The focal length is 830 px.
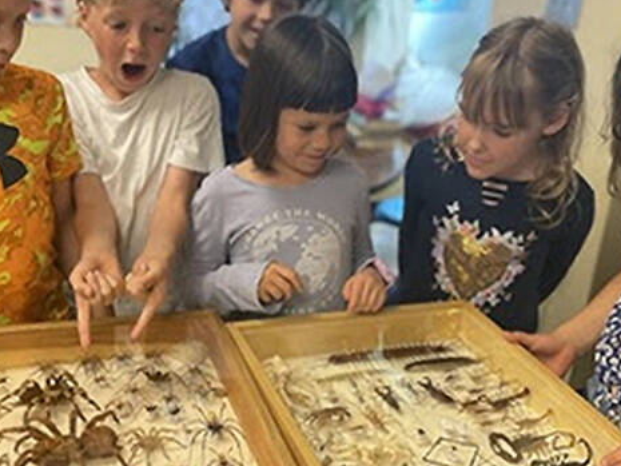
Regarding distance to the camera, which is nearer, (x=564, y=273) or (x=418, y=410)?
(x=418, y=410)

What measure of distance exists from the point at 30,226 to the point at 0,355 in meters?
0.19

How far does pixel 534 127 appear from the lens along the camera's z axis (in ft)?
4.46

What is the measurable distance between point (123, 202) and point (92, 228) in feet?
0.53

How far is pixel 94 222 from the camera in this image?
1297 mm

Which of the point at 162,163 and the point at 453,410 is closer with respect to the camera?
the point at 453,410

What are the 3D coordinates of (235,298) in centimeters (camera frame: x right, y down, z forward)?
(-12, 11, 134)

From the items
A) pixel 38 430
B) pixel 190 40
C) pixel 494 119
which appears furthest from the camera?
pixel 190 40

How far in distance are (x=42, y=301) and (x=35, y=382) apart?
176mm

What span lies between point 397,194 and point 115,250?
66 centimetres

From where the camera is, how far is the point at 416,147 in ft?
5.26

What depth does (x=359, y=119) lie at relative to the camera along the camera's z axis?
1.79 m

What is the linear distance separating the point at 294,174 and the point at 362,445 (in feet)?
1.69

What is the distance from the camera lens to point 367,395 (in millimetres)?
1187

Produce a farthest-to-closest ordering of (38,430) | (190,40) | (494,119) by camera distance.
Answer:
(190,40) → (494,119) → (38,430)

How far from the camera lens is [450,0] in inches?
68.1

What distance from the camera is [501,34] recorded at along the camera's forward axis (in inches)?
55.0

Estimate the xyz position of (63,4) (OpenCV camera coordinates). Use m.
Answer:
(-0.65, -0.60, 2.24)

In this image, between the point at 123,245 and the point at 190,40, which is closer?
the point at 123,245

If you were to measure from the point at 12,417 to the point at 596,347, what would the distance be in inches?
35.0

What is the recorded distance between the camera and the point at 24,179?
1183mm

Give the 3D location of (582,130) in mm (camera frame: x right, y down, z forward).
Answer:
(459, -173, 1380)

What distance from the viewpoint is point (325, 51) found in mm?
1324
